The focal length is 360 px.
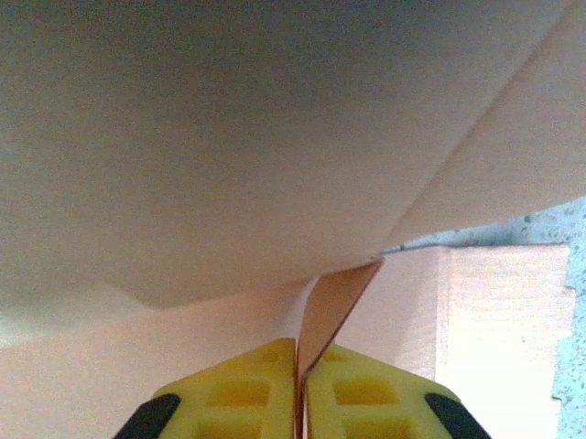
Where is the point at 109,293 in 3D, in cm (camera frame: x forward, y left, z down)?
(9.6, 5.0, 1.9)

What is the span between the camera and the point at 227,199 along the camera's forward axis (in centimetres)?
9.8

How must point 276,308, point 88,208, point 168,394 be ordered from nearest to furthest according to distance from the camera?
point 168,394 < point 88,208 < point 276,308

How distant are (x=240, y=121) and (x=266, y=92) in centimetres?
1.0

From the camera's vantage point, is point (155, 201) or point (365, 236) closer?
point (155, 201)

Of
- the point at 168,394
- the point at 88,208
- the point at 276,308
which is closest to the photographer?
the point at 168,394

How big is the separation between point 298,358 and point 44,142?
7.8 cm

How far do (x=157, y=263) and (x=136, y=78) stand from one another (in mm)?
47

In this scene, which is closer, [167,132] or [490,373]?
[167,132]

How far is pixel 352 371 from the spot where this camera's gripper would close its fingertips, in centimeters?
2.4

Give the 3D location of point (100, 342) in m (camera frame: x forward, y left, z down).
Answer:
(0.098, 0.054, 0.033)

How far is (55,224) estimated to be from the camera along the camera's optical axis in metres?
0.088

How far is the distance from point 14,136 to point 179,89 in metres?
0.039

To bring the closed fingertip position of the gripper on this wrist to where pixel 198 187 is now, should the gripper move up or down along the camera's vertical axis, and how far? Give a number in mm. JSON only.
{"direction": "up", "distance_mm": 44}

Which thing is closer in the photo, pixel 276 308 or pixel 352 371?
pixel 352 371

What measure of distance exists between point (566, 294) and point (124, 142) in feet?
0.575

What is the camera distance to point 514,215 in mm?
131

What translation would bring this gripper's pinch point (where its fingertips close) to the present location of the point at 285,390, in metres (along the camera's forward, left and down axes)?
(-0.028, 0.003, -0.004)

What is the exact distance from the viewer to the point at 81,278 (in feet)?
0.305

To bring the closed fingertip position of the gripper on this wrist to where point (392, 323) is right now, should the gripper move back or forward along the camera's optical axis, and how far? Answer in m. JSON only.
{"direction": "forward", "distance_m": 0.033}

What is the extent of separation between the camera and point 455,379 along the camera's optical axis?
14.1 centimetres

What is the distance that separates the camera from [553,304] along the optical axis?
5.83 inches

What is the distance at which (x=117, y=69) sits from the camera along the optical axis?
83mm

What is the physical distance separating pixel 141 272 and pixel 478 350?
5.05 inches

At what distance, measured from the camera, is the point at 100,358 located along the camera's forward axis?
0.325 feet

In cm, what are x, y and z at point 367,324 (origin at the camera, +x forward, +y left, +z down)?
(12.3, -2.5, 3.5)

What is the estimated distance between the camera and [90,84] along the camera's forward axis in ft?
0.270
